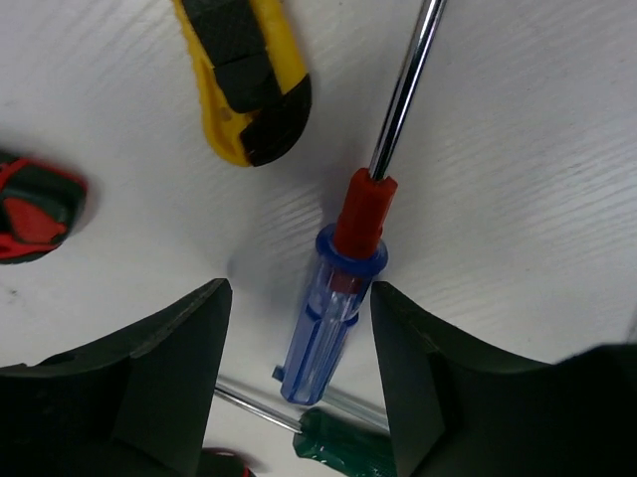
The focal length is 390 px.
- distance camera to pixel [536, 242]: 13.3 centimeters
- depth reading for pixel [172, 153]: 11.9 centimeters
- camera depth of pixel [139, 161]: 12.2 centimeters
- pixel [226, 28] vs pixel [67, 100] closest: pixel [226, 28]
